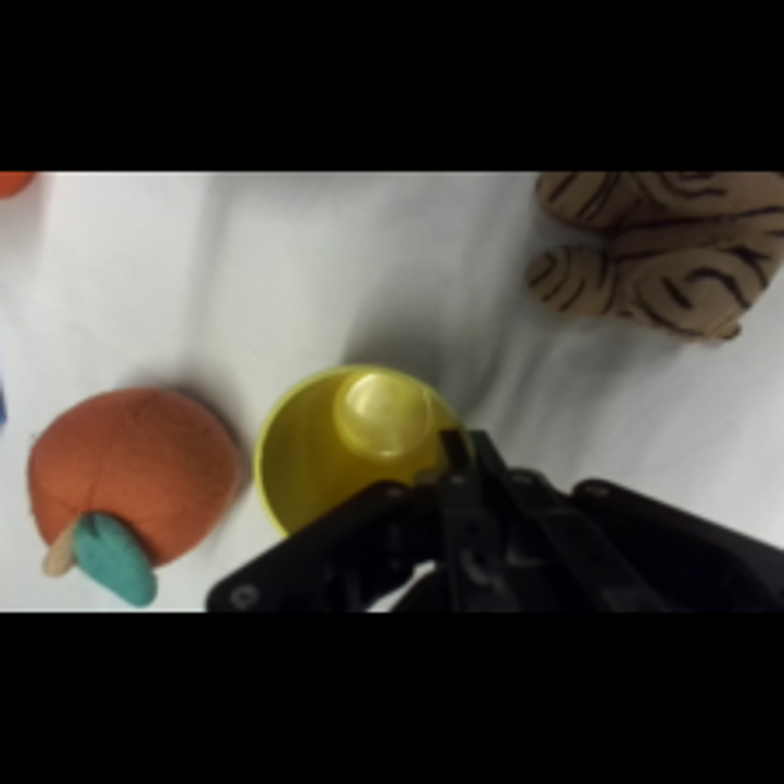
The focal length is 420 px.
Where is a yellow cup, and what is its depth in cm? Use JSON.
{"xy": [323, 460], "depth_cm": 20.3}
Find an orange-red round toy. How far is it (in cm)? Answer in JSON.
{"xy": [141, 463], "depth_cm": 18.6}
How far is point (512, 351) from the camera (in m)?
0.221
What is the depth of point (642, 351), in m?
0.217
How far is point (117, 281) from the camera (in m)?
0.229
